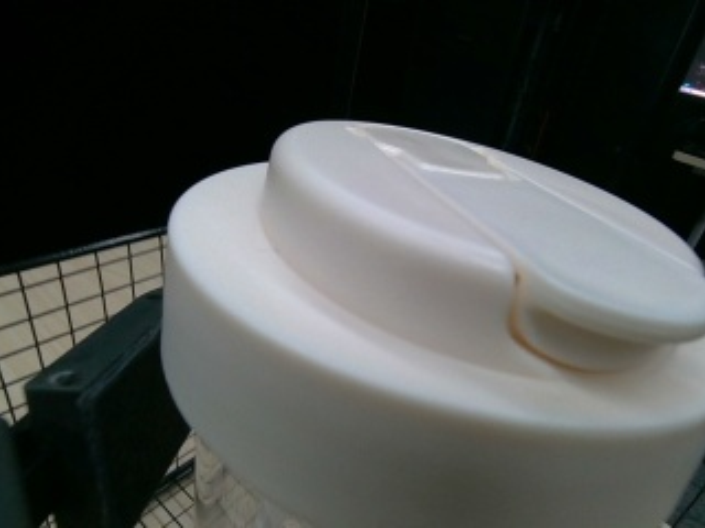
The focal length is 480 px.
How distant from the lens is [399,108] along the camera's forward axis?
4.703 ft

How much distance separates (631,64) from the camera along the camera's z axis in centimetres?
120.6

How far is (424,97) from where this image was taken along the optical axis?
4.706ft

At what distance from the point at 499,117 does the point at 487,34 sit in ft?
0.729

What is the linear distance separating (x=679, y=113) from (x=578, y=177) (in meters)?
0.345

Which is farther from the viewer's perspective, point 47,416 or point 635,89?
point 635,89

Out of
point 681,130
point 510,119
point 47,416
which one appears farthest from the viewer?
point 510,119

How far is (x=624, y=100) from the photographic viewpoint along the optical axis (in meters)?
1.238

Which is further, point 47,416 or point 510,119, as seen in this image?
point 510,119

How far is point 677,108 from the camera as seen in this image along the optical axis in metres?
1.326

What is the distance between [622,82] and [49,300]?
4.513 feet

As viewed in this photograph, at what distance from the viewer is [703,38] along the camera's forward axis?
129.6cm

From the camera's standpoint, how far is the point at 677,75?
1226mm

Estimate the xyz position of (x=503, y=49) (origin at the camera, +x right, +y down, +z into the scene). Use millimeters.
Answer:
(406, -578, 1262)

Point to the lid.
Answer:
(441, 306)

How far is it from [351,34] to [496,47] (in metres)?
0.398

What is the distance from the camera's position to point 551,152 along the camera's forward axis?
4.692 ft

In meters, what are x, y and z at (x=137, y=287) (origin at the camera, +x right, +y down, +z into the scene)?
(-0.193, 0.021, 0.440)
